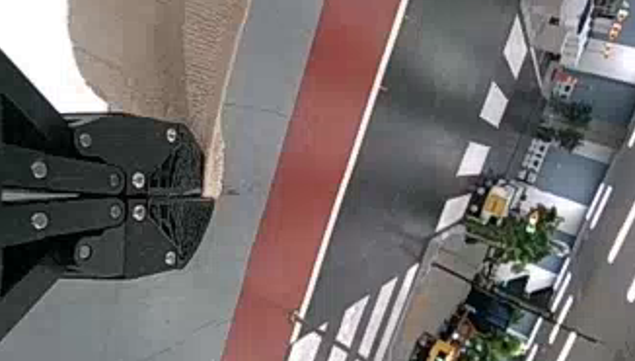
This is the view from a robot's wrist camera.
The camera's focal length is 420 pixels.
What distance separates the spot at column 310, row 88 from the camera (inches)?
Approximately 92.1 inches.

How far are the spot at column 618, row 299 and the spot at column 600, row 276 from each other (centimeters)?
Approximately 199.7 centimeters.

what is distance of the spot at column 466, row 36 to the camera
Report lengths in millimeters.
Approximately 4275 millimeters.

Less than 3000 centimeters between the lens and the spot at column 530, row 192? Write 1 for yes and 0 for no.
1

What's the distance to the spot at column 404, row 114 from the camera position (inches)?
Approximately 142.9 inches.

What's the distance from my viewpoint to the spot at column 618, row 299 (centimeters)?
Approximately 570.3 centimeters.

